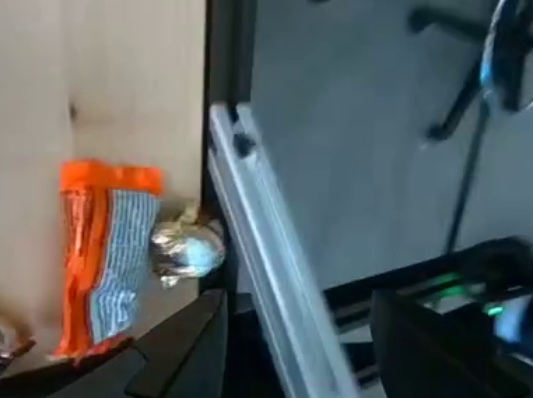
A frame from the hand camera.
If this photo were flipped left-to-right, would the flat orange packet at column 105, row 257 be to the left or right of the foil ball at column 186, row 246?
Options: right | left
right
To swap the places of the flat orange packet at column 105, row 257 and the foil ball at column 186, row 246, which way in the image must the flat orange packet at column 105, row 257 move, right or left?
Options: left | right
right
